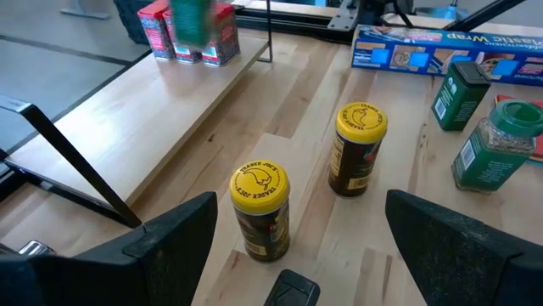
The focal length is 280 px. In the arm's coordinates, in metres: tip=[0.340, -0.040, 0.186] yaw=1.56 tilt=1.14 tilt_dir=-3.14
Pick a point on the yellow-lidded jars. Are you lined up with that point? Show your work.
Yellow-lidded jars: pixel (260, 208)
Spot straight below the gripper: (294, 297)
Error right in the picture ≈ -0.023 m
Error up in the picture ≈ 0.057 m
Picture right, in the arm's axes = (cos(yaw), sin(yaw)) = (cos(1.56), sin(1.56)) = (0.011, 1.000)
Picture up, in the arm's axes = (-sin(yaw), cos(yaw)) = (-1.000, 0.011)
Move = error right × picture right + error up × picture up = -0.023 × (0.011, 1.000) + 0.057 × (-1.000, 0.011) = (-0.057, -0.022) m
Goal = tip + move = (0.340, -0.040) + (-0.057, -0.022) = (0.283, -0.062) m
Length of the move = √((-0.057)² + (-0.022)²) = 0.061 m
Lined up (within 0.02 m)? 0.061 ≥ 0.02, so no
